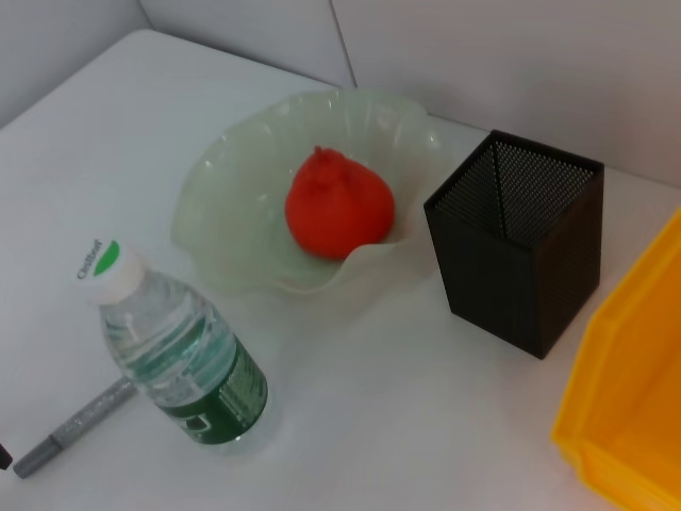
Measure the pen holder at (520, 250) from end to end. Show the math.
Actual size ≈ 12.6 cm
Opposite edges: (471, 321), (561, 150)
Size in the image = √((561 - 471)² + (321 - 150)²) = 193 px
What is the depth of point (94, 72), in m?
0.812
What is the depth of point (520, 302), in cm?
36.9
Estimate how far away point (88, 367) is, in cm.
50.2
